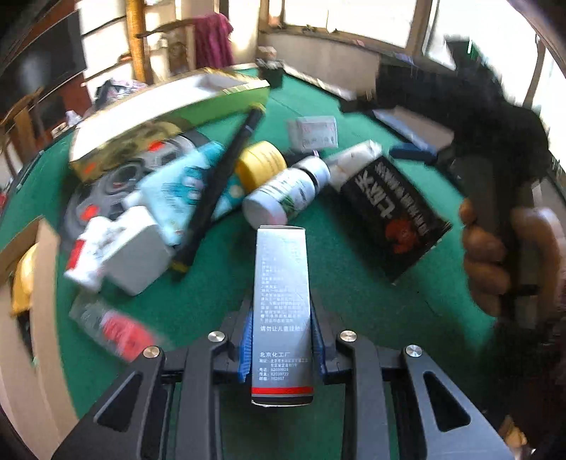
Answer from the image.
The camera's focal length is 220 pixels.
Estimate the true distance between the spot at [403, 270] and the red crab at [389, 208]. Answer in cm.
about 4.9 centimeters
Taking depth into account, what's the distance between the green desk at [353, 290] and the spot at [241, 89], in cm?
about 30.1 centimeters
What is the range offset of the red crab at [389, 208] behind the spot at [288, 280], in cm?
about 4.6 centimeters
